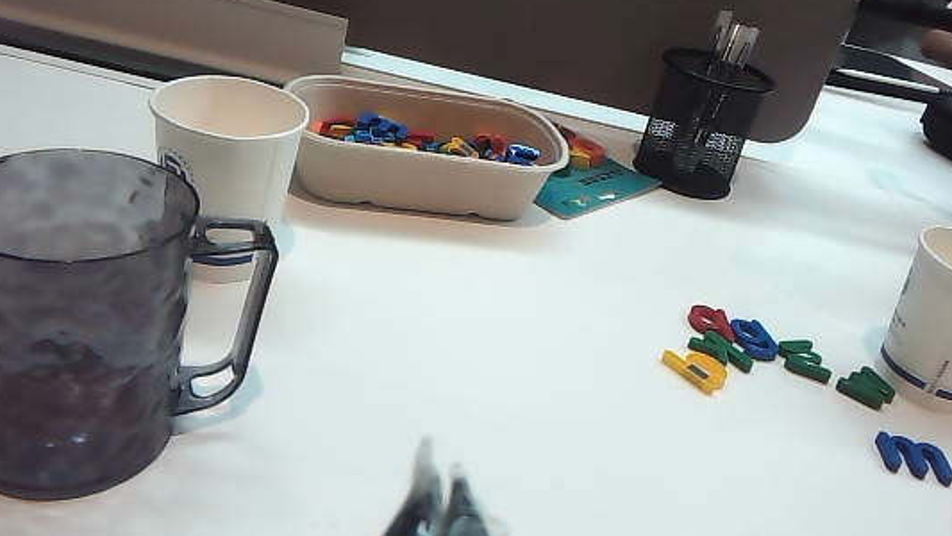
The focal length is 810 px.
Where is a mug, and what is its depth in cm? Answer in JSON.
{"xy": [68, 245], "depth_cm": 31.1}
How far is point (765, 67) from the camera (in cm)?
71.6
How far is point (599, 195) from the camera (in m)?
0.61
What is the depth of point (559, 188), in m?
0.60
